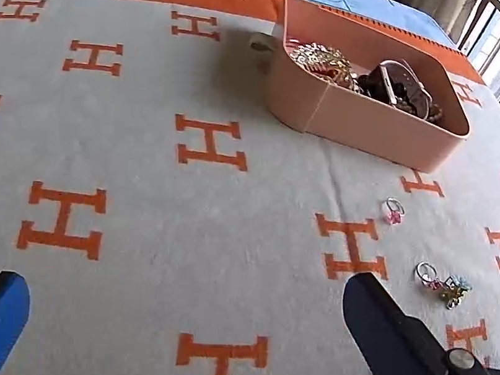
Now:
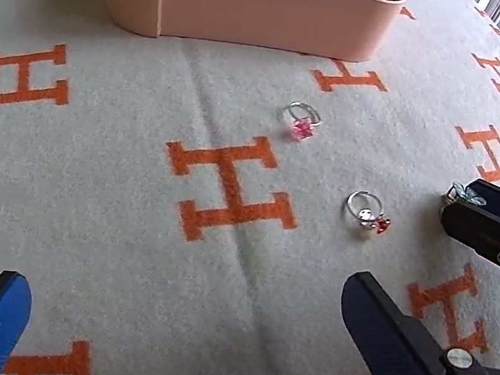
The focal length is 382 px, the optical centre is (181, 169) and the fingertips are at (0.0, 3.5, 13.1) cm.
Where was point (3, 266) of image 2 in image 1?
[209, 279]
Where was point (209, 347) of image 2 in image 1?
[340, 348]
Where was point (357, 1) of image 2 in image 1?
[438, 133]
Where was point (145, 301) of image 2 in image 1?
[303, 314]
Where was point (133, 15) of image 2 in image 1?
[289, 113]
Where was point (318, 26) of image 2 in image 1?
[408, 146]
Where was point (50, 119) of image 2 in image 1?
[236, 180]
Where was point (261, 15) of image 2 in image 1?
[376, 132]
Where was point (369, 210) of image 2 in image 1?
[429, 275]
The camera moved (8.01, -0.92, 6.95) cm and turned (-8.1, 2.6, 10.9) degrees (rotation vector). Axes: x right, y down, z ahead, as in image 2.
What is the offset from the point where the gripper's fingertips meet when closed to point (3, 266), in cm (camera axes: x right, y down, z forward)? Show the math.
Match in image 1: (209, 279)
Lens distortion: too large to triangulate
Depth by eye ≈ 12.9 cm
Right of the camera ≈ -6.7 cm
Down from the camera ≈ 3.7 cm
Offset = (right, down, depth) - fingertips = (-6.7, 3.7, 12.9) - (0.0, 3.5, 13.1) = (-6.7, 0.2, -0.2) cm
Would the fingertips close on that exact spot? no
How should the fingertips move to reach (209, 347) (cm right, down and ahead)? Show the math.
Match in image 1: (340, 348)
Lens distortion: too large to triangulate
Depth by eye ≈ 12.0 cm
Right of the camera ≈ 0.9 cm
Down from the camera ≈ 6.1 cm
Offset = (right, down, depth) - fingertips = (0.9, 6.1, 12.0) - (0.0, 3.5, 13.1) = (0.9, 2.6, -1.1) cm
Would the fingertips close on that exact spot? no
